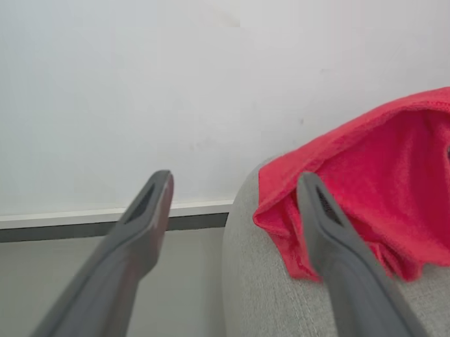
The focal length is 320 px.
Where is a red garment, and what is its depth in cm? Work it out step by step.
Pixel: (391, 172)
Edges: (362, 115), (438, 264)
Size in pixels = sqrt((438 - 362)**2 + (264 - 115)**2) = 167 px
True size ~ 10.0 cm
Depth = focal length * true size / size in pixels = 320 * 10.0 / 167 = 19.2 cm
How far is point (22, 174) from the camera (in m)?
0.59
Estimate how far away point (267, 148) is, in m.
0.63
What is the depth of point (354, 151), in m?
0.22
